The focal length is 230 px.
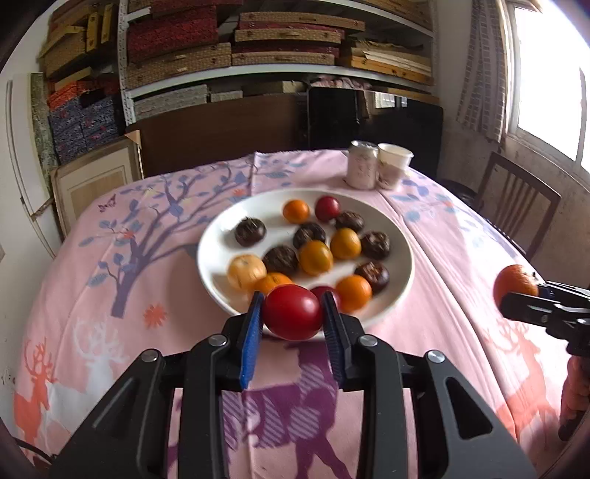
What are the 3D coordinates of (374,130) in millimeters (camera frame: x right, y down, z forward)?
(456, -615, 1079)

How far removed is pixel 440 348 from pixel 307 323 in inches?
7.05

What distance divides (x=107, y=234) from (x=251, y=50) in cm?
105.2

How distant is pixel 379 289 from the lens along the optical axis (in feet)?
0.72

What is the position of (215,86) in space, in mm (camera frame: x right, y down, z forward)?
(-406, -831, 951)

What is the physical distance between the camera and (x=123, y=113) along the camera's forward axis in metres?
0.78

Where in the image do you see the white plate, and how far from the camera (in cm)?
(402, 279), 22.0 cm

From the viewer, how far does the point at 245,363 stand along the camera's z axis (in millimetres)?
73

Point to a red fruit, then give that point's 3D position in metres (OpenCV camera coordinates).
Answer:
(293, 311), at (0.001, 0.033, 0.104)

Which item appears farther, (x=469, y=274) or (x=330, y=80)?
(x=330, y=80)

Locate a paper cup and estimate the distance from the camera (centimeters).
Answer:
(394,165), 39.7 centimeters

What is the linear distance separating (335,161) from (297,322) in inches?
20.35

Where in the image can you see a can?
(362,165)

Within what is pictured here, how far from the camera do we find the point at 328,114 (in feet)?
3.23

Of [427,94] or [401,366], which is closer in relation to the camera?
[401,366]

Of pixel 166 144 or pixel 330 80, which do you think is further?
pixel 330 80

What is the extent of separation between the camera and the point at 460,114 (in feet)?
3.15

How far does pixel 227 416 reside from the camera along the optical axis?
0.14 metres

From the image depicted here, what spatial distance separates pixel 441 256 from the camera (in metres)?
0.28

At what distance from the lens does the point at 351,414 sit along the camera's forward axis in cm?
14.3

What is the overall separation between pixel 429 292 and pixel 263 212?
0.26m
